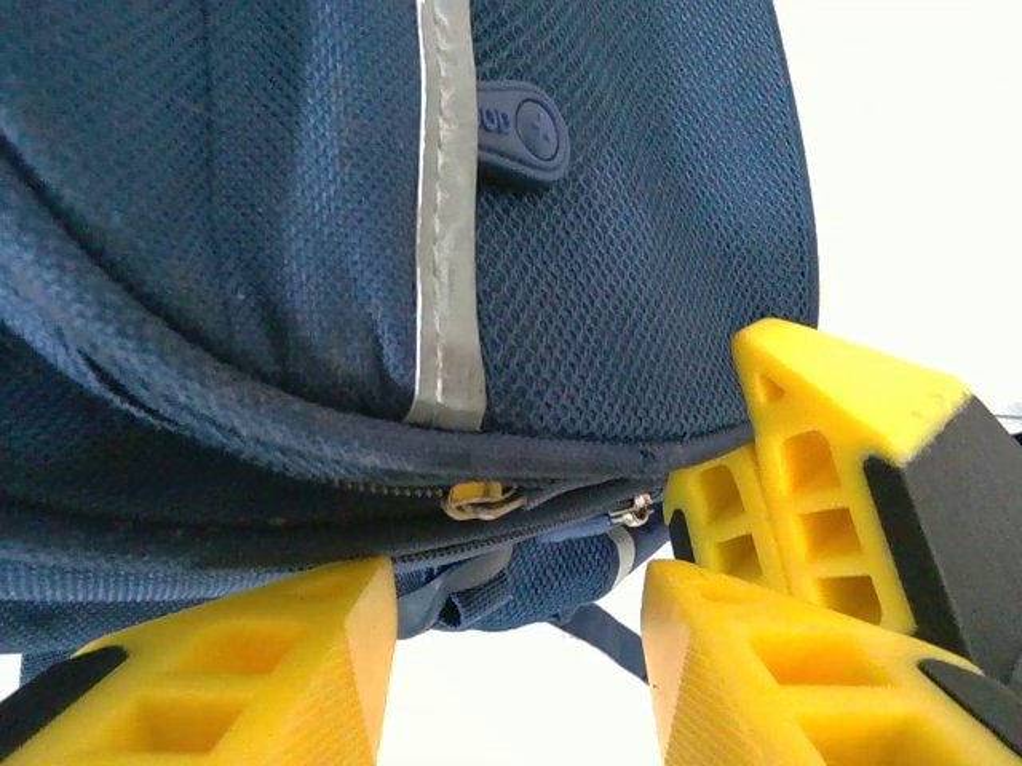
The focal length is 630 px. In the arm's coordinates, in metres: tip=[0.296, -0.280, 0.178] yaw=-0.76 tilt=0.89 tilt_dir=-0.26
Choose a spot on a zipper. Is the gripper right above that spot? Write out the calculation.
Zipper: pixel (479, 500)
Going straight down, the gripper lands at: (480, 560)
Gap right in the image ≈ -0.005 m
Gap up in the image ≈ 0.012 m
Image right, in the arm's axes = (cos(yaw), sin(yaw)) = (cos(-0.76), sin(-0.76)) = (0.725, -0.689)
Image up, in the arm's axes = (-sin(yaw), cos(yaw)) = (0.689, 0.725)
Move = gap right × image right + gap up × image up = -0.005 × (0.725, -0.689) + 0.012 × (0.689, 0.725) = (0.005, 0.012) m
Goal = tip + move = (0.296, -0.280) + (0.005, 0.012) = (0.301, -0.268) m
Length of the move = √(0.005² + 0.012²) = 0.013 m
Lined up (within 0.02 m)? 0.013 < 0.02, so yes
